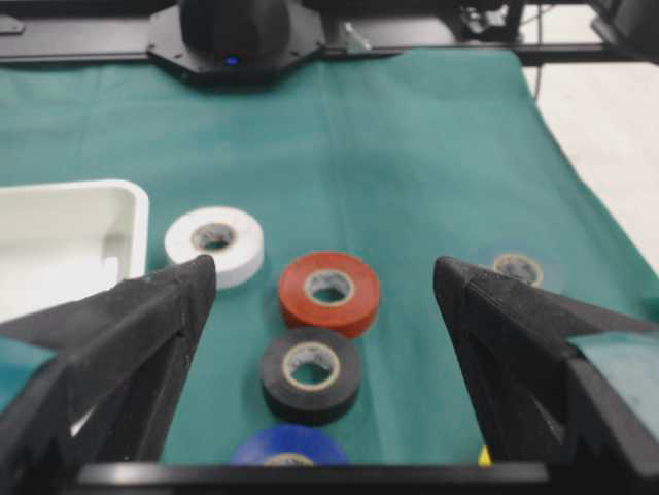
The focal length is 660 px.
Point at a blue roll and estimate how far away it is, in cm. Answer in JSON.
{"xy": [286, 443], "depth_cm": 38.8}
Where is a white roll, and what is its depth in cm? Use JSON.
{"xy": [222, 232], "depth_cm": 53.6}
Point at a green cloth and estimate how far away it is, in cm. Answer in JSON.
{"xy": [399, 162], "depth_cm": 63.3}
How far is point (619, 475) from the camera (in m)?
0.084
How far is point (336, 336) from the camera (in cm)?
45.0
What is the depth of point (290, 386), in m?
0.419
